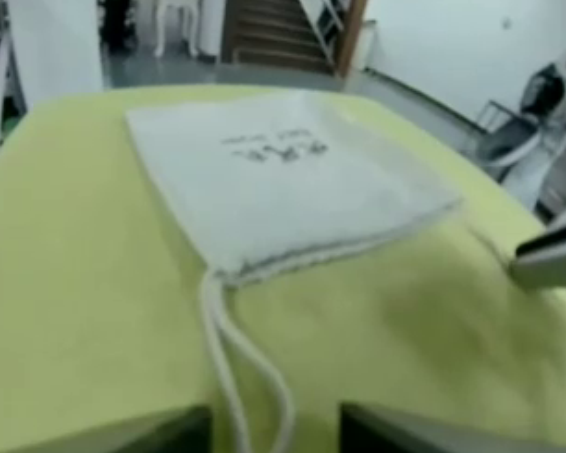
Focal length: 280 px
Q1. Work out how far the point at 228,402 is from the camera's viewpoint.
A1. 0.101 m

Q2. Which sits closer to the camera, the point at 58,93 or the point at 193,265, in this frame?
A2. the point at 193,265

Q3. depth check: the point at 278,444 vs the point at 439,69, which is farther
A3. the point at 439,69

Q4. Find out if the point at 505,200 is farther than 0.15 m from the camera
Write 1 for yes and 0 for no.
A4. 1

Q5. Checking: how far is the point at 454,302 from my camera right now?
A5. 0.172 m

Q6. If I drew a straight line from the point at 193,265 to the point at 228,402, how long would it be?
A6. 0.079 m

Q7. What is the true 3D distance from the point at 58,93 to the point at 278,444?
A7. 1.027 m

